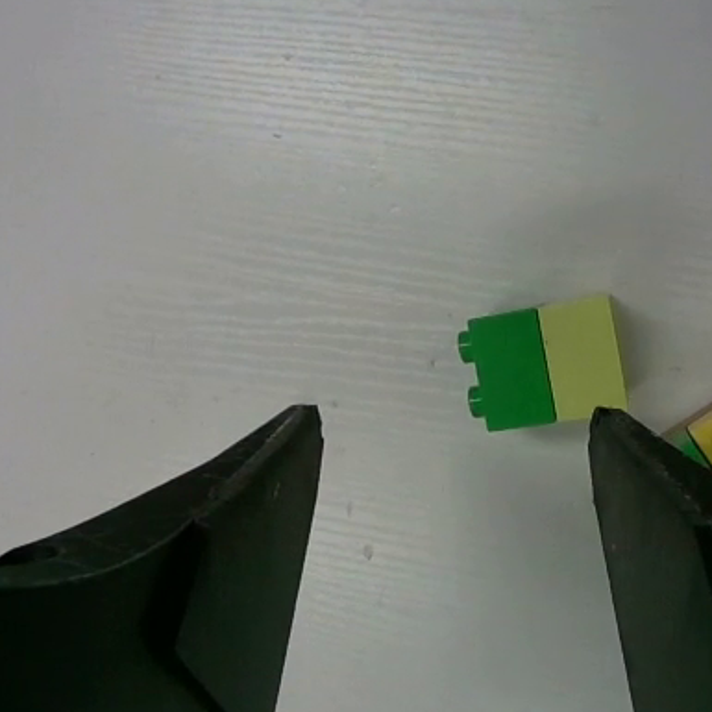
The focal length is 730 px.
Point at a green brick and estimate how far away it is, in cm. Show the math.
Position in the image: (502, 343)
Opposite edges: (495, 314), (515, 427)
Size in the image = √((515 - 495)² + (427 - 314)²) = 115 px
True size ≈ 3.1 cm
Distance from the camera = focal length × true size / size in the image = 730 × 3.1 / 115 = 19.7 cm
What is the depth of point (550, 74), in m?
0.218
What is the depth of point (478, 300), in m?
0.227
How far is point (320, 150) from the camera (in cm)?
23.5
